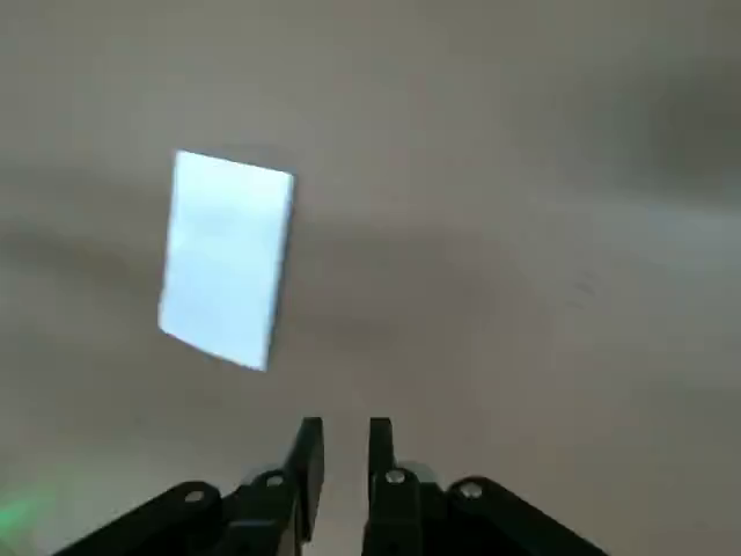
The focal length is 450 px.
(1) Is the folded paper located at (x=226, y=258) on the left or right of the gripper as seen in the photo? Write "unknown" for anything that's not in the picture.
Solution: Left
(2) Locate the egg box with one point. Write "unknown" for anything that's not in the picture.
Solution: unknown
